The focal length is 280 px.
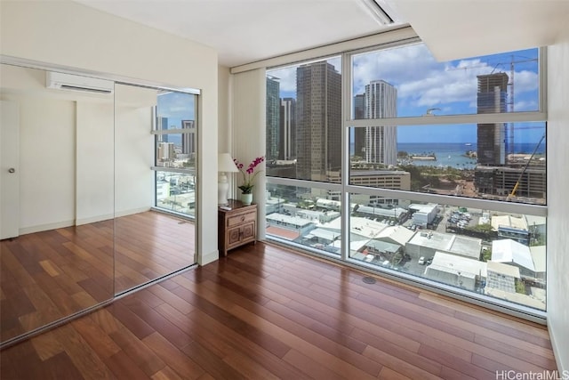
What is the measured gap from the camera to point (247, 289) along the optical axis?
2939mm

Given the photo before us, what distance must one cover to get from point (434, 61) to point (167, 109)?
2959 mm

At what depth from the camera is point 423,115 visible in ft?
9.66

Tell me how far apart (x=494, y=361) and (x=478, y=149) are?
1824 mm

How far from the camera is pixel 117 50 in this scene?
2605 millimetres

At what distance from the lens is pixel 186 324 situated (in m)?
2.35

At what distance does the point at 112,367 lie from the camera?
1890 mm

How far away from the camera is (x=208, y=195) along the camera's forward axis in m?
3.57

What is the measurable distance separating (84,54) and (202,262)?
8.13ft

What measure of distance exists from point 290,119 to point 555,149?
288 cm

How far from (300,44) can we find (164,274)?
10.5 feet

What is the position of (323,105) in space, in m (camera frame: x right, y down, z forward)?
(0.52, -1.13, 3.72)

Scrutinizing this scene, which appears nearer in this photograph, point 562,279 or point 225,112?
point 562,279

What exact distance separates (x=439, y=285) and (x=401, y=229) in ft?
2.27

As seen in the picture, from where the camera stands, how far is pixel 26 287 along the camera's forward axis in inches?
95.9

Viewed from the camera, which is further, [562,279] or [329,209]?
[329,209]

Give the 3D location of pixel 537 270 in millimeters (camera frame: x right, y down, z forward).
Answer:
(2292, 725, 2514)

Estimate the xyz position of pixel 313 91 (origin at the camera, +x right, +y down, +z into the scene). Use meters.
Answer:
(0.40, -1.36, 3.81)

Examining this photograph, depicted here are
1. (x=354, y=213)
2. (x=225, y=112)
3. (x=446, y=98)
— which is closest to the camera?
(x=446, y=98)

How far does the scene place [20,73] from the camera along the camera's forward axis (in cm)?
219

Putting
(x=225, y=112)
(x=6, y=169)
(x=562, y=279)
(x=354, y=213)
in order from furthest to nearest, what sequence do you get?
1. (x=225, y=112)
2. (x=354, y=213)
3. (x=6, y=169)
4. (x=562, y=279)

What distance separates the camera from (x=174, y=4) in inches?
96.0

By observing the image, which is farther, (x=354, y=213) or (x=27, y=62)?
(x=354, y=213)
